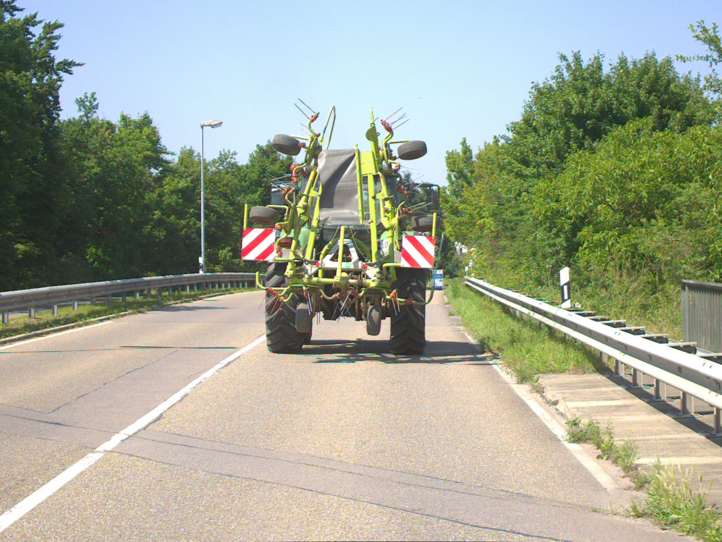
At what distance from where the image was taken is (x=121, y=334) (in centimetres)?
2712

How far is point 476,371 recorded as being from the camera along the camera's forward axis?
19390 mm

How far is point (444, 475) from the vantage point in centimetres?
1060

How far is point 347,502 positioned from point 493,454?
2.64m

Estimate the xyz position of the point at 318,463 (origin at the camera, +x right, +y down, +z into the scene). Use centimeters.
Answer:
(-30, 135, 1098)

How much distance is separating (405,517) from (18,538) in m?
2.18

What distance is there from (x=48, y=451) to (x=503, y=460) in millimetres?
3357

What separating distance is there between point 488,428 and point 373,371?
6.04 meters

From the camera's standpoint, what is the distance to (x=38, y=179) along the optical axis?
43764 mm

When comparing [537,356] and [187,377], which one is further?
[537,356]

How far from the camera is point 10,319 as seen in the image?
27696 mm

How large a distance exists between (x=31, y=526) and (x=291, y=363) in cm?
1223

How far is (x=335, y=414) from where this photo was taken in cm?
1426

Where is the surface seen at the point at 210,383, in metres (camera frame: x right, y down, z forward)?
(-1.69, 1.26, 17.48)

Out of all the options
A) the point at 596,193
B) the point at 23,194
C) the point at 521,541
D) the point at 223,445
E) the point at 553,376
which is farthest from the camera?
the point at 23,194

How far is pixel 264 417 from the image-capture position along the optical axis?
13.9 metres

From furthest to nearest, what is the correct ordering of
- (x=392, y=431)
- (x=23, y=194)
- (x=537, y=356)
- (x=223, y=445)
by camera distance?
1. (x=23, y=194)
2. (x=537, y=356)
3. (x=392, y=431)
4. (x=223, y=445)

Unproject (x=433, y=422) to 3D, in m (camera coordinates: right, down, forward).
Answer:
(0.65, 1.34, 13.72)

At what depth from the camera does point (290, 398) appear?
15830 millimetres

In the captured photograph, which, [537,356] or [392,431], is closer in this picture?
[392,431]

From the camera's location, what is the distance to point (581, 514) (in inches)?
354

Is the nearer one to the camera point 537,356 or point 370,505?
point 370,505

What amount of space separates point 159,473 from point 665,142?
25231 mm
